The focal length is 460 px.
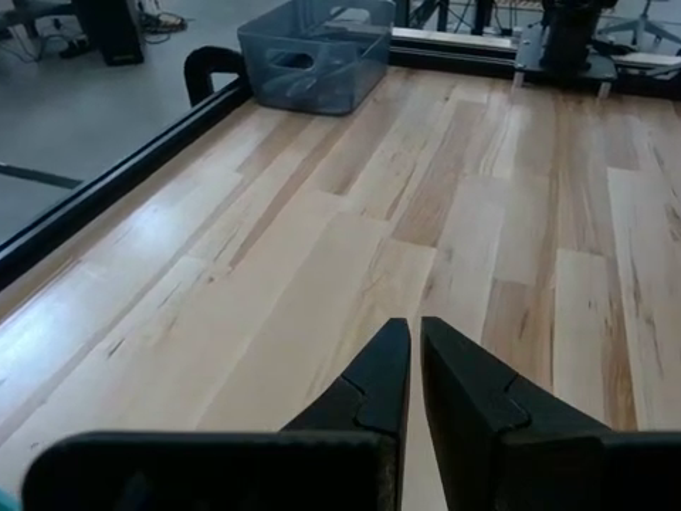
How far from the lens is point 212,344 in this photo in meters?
0.287

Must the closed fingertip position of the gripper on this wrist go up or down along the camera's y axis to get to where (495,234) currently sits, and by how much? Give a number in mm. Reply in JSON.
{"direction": "up", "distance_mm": 36}

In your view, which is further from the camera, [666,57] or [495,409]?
[666,57]

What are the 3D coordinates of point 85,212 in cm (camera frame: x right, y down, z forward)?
(-20.5, -3.5, 38.6)

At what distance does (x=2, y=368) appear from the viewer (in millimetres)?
281

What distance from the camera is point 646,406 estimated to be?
0.782ft

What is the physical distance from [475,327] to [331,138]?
0.919 feet

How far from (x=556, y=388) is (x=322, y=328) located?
0.469 ft

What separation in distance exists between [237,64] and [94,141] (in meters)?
2.230

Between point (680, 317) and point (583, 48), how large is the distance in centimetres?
41.7

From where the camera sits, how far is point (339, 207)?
15.47 inches

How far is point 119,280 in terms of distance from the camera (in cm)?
33.5

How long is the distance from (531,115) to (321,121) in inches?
9.56

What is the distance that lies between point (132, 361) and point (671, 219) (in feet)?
1.376

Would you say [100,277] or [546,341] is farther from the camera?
[100,277]

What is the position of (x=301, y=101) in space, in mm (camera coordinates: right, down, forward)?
(-44, -176, 531)

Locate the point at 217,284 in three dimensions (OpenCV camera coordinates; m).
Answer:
(-0.085, 0.020, 0.328)

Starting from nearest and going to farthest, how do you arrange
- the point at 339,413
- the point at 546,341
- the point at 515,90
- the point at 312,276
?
the point at 339,413 → the point at 546,341 → the point at 312,276 → the point at 515,90

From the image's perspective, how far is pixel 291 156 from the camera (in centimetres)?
46.2

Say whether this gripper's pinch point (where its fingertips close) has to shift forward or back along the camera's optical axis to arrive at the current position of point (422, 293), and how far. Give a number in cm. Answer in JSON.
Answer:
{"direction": "forward", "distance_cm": 20.4}

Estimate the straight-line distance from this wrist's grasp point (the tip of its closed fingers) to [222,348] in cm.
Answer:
20.2

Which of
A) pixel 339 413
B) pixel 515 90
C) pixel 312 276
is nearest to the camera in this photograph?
pixel 339 413

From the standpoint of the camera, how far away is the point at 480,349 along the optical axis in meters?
0.084

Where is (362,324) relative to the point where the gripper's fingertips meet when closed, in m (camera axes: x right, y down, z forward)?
(-0.004, 0.024, 0.186)

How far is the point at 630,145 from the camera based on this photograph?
46.0cm

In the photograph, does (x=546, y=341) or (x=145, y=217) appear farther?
(x=145, y=217)

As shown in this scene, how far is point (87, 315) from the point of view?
31.0 centimetres
